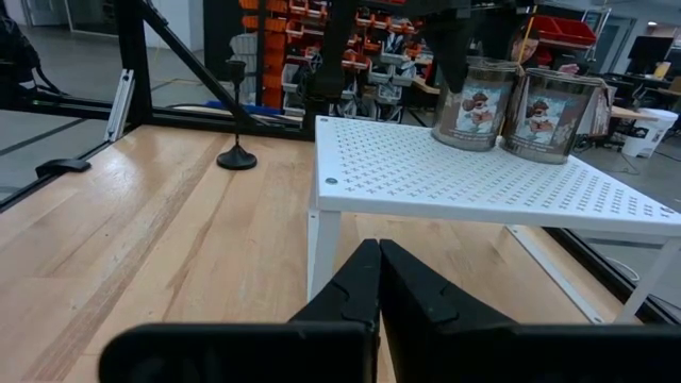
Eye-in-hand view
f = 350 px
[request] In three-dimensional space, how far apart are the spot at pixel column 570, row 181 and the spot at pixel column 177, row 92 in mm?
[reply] 3338
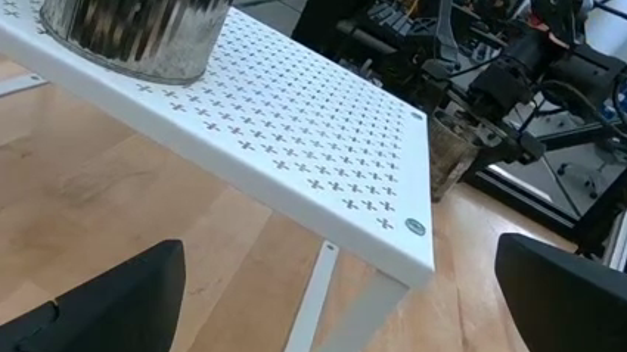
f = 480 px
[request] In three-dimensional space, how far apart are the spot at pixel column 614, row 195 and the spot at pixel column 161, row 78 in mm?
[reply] 726
